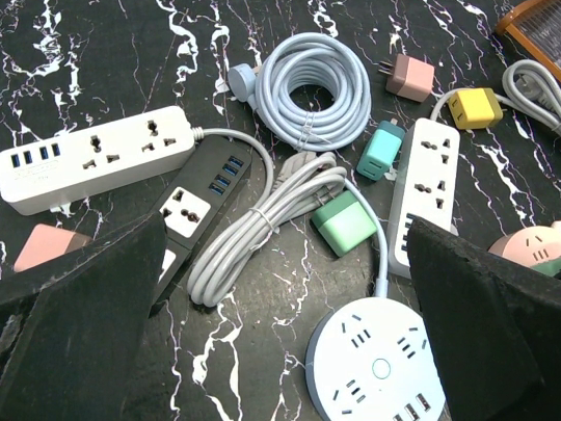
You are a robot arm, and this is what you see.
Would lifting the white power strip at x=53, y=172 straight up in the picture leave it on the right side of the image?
no
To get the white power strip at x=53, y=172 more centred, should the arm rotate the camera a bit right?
no
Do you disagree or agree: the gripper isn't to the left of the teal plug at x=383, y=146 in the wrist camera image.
disagree
